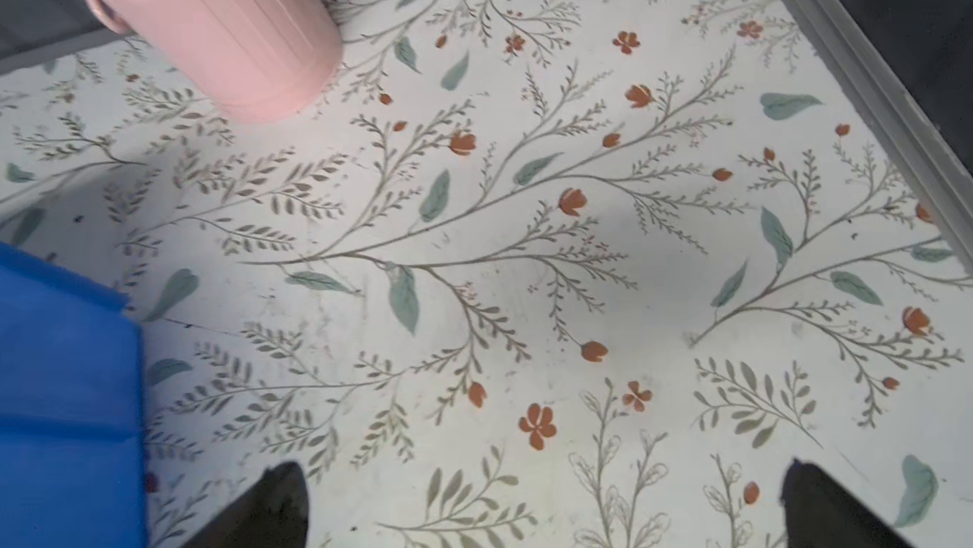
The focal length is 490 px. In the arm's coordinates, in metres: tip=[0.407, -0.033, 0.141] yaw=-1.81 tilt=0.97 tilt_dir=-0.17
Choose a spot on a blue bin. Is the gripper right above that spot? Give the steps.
Blue bin: pixel (14, 502)
Spot straight below the gripper: (572, 494)
Error right in the image ≈ -0.184 m
Error up in the image ≈ -0.003 m
Image right, in the arm's axes = (cos(yaw), sin(yaw)) = (cos(-1.81), sin(-1.81)) = (-0.237, -0.972)
Image up, in the arm's axes = (-sin(yaw), cos(yaw)) = (0.972, -0.237)
Move = error right × image right + error up × image up = -0.184 × (-0.237, -0.972) + (-0.003) × (0.972, -0.237) = (0.041, 0.180) m
Goal = tip + move = (0.407, -0.033) + (0.041, 0.180) = (0.448, 0.147) m
Distance to move = √(0.041² + 0.180²) = 0.185 m
Lined up (within 0.02 m)? 0.185 ≥ 0.02, so no
